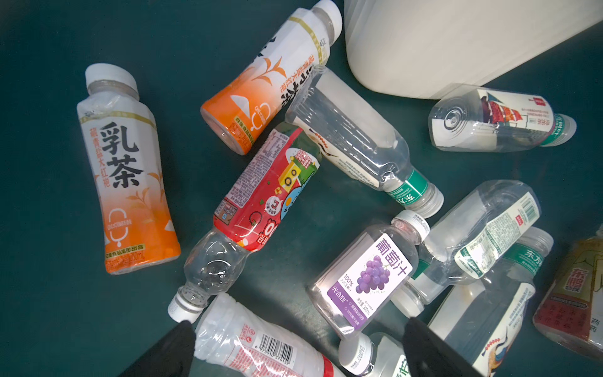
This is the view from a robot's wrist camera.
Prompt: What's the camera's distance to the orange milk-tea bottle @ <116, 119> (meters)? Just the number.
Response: 0.191

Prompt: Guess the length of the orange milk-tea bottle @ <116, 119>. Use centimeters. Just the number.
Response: 18.4

